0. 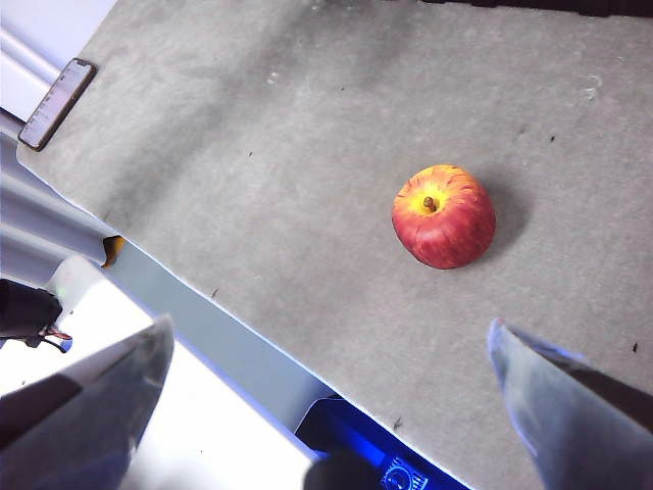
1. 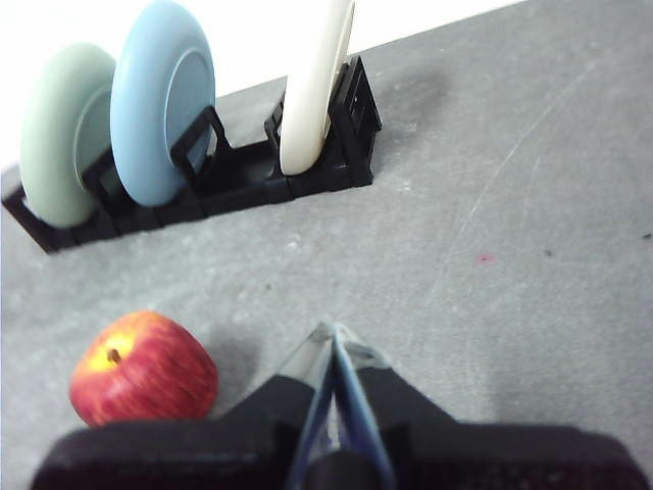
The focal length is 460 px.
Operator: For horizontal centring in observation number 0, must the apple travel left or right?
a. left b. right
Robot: a
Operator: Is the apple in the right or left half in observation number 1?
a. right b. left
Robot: b
